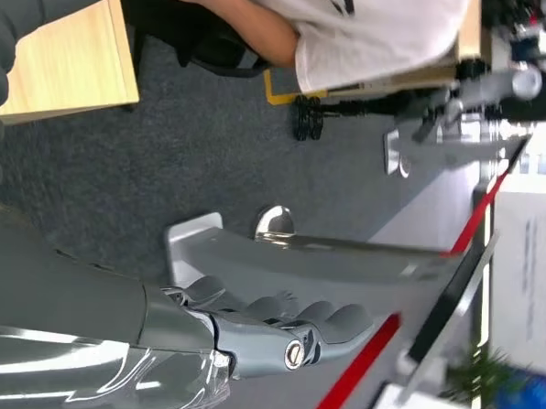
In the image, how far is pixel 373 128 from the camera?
2.49m

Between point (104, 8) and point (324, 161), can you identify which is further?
point (324, 161)

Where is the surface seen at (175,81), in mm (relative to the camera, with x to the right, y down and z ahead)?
(-325, -409, 1308)

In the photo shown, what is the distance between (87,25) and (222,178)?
3.615 ft

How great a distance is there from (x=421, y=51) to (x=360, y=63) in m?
0.12

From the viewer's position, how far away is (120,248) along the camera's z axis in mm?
1201

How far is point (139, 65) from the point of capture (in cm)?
120.3

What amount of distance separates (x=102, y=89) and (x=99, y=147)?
30.24 inches

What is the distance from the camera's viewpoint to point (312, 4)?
73.5 cm

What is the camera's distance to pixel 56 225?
41.28 inches

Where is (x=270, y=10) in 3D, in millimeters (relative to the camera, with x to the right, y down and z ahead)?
(-5, -384, 776)

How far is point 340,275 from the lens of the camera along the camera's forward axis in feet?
3.44

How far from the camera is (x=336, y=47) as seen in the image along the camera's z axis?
0.77 m

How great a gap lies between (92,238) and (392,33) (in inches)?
36.99

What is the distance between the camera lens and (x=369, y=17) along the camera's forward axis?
2.303 ft

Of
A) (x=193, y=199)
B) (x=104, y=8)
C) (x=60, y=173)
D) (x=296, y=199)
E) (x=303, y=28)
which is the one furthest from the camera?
(x=296, y=199)

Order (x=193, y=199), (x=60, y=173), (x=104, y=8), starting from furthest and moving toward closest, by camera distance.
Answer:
(x=193, y=199)
(x=60, y=173)
(x=104, y=8)

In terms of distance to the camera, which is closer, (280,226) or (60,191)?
(60,191)

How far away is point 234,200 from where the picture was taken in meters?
1.57

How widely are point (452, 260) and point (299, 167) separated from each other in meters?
1.04

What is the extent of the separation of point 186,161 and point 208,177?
0.383ft

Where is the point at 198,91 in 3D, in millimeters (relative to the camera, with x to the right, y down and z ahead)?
(-264, -398, 1388)

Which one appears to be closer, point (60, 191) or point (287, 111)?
point (60, 191)
